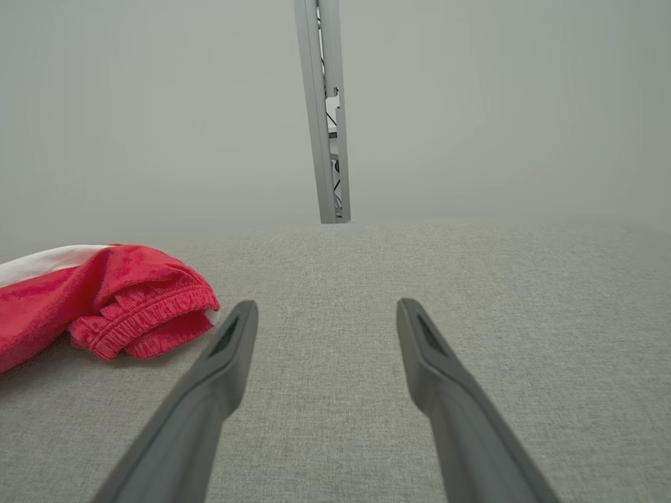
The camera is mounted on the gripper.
The distance between the lens and point (609, 469) is 16.0 cm.
Point (309, 475) and point (122, 373) sit about 15.3 cm from each other.
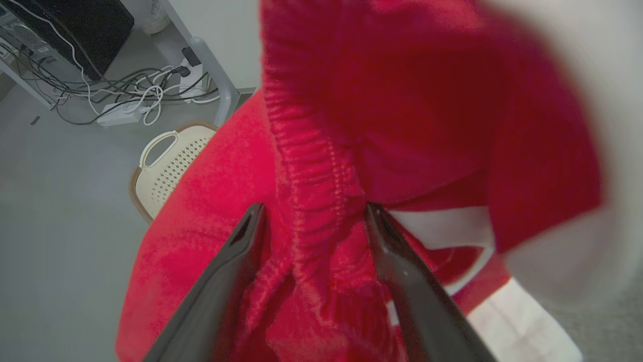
The distance between the lens and point (77, 342) is 61.3 cm.
Point (65, 148) and point (93, 325) sit about 90.3 cm from each other.
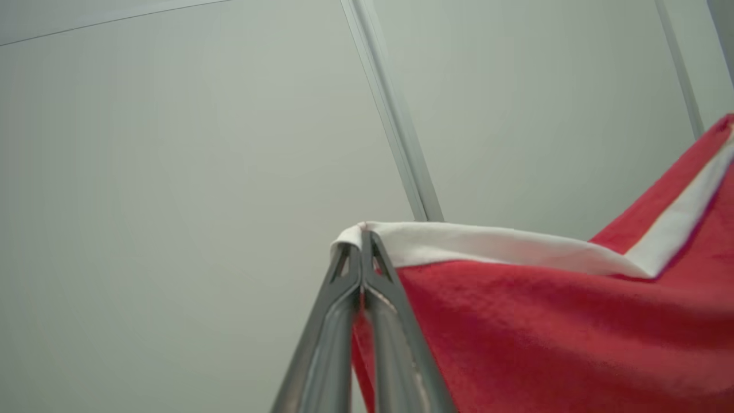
The distance between the lens and point (239, 273) is 51.6 cm.
Point (92, 220) and point (239, 273) sit about 25.0 cm from each other.
